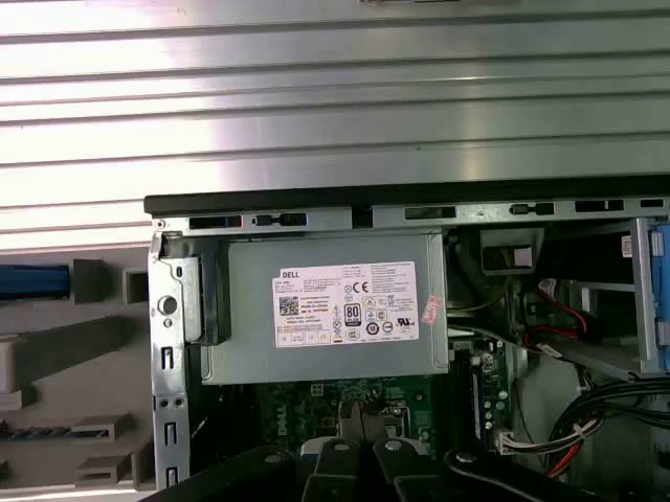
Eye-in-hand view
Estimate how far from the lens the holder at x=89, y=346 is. The holder at x=89, y=346 sits 32.0 centimeters from the camera.
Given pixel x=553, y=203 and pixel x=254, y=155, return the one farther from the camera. In this photo, of pixel x=553, y=203 and pixel x=254, y=155, the more distant one is pixel x=254, y=155.
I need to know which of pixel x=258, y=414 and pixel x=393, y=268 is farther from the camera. Comparing pixel x=258, y=414 with pixel x=393, y=268, the object at greater depth is pixel x=258, y=414.
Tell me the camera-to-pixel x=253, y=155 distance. The camera sees pixel x=253, y=155 at a depth of 38.4 centimeters.
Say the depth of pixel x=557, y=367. The range from the camera to pixel x=557, y=367 is 37.3 centimeters.
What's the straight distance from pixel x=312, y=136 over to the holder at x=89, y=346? Measured point to point, pixel x=312, y=136 and the holder at x=89, y=346 are 25.8 centimeters apart.
